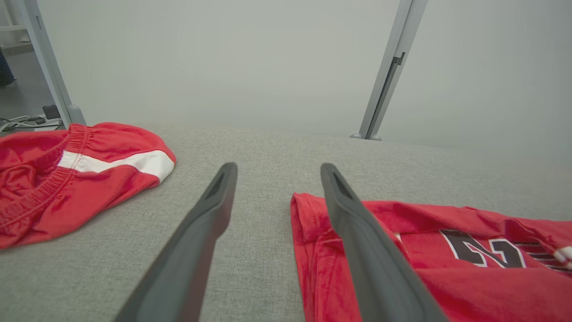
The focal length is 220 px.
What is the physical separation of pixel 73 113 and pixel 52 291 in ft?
2.73

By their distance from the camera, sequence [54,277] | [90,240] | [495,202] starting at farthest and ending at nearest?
[495,202]
[90,240]
[54,277]

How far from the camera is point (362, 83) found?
64.7 centimetres

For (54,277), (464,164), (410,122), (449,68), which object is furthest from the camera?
(410,122)

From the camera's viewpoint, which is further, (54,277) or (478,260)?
(478,260)

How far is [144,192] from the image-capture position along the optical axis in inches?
9.69

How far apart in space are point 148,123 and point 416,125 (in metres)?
0.76

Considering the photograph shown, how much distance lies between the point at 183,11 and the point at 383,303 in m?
0.72

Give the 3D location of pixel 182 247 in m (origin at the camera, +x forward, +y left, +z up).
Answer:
(0.061, 0.029, -0.026)

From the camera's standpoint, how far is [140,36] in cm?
59.4

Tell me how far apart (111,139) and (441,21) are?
2.533 ft

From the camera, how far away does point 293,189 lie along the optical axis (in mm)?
272

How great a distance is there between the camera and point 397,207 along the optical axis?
208mm

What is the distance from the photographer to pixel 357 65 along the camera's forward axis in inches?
24.34

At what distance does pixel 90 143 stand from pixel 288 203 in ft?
0.84

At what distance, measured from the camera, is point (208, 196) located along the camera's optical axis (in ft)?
0.26

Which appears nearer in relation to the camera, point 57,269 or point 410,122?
point 57,269

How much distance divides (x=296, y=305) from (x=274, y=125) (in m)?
0.60

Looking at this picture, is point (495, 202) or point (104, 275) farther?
point (495, 202)

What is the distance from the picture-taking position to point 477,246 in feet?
0.70

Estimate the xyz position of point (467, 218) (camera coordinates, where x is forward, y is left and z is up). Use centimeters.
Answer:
(21.9, -18.9, -6.5)

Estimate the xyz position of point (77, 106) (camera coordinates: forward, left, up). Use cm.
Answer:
(71.6, 71.9, 17.1)

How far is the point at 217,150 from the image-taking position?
0.34m
